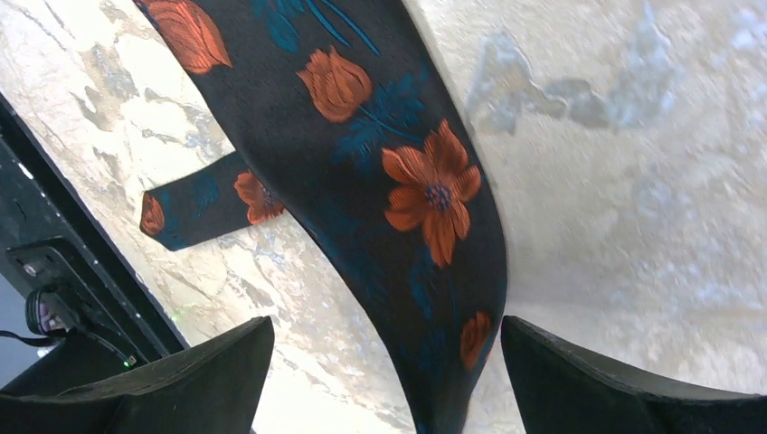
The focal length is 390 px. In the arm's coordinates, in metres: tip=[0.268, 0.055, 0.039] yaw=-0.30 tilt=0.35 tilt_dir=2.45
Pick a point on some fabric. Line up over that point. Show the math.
Fabric: pixel (312, 71)
Spot straight below the gripper: (408, 264)
Gap right in the picture ≈ -0.023 m
Gap up in the picture ≈ 0.085 m
Picture right, in the arm's axes = (cos(yaw), sin(yaw)) = (cos(-0.30), sin(-0.30)) = (0.955, -0.296)
Picture up, in the arm's axes = (-sin(yaw), cos(yaw)) = (0.296, 0.955)
Move = gap right × picture right + gap up × picture up = -0.023 × (0.955, -0.296) + 0.085 × (0.296, 0.955) = (0.003, 0.088) m
Target = tip + move = (0.268, 0.055) + (0.003, 0.088) = (0.271, 0.143) m
Distance to move = √(0.003² + 0.088²) = 0.088 m
Lined up already (within 0.02 m)? 0.088 ≥ 0.02, so no
